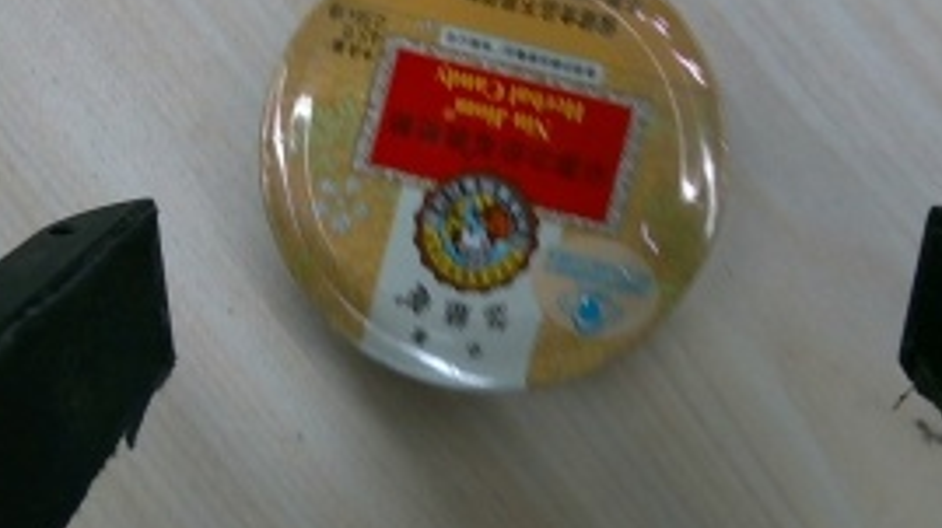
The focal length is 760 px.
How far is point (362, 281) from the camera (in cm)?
11.6
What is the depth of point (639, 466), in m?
0.136
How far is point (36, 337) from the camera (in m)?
0.065
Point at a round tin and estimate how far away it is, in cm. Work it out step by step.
Pixel: (495, 127)
Edge pixels: (264, 159), (719, 159)
Size in the image = 719 − 264 = 455 px
Physical size ≈ 7.1 cm
Depth = focal length × physical size ÷ size in the image = 760 × 7.1 ÷ 455 = 11.9 cm
